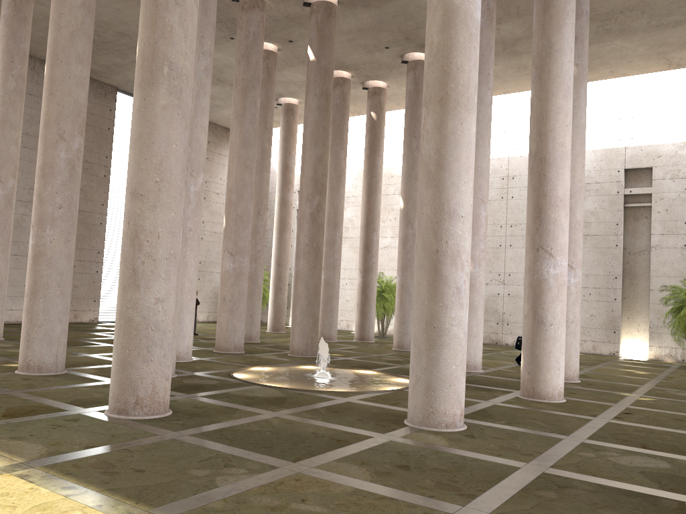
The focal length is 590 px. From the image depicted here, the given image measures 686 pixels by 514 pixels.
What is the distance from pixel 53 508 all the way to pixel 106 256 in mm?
23417

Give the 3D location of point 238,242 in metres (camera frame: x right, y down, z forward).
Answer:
(-2.96, -0.41, 16.75)

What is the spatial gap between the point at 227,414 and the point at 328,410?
1.58 metres

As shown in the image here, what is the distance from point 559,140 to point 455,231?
14.7 feet

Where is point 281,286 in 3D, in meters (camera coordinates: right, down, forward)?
(-2.71, 1.29, 26.25)

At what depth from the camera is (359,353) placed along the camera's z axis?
61.4 ft

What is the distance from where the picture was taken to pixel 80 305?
82.5 feet

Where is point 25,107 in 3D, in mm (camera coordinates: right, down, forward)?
(-12391, -5837, 23159)

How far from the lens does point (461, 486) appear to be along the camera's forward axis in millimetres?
5690

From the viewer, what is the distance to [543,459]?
271 inches

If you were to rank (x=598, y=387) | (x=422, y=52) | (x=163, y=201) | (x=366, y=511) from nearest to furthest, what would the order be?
1. (x=366, y=511)
2. (x=163, y=201)
3. (x=598, y=387)
4. (x=422, y=52)

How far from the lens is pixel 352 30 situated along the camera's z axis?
64.2 feet

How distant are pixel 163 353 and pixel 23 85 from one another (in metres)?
13.0

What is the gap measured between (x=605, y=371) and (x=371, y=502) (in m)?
14.2

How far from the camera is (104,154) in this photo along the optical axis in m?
26.0

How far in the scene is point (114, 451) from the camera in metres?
6.24

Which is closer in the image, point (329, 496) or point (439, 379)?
point (329, 496)

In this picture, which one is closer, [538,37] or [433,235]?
[433,235]

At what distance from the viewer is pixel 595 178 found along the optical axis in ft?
78.5

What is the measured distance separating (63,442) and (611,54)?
20511 mm

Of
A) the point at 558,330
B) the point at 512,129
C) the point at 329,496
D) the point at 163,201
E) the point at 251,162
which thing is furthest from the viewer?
the point at 512,129

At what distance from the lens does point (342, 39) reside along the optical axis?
2032 cm

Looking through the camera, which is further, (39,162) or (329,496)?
(39,162)
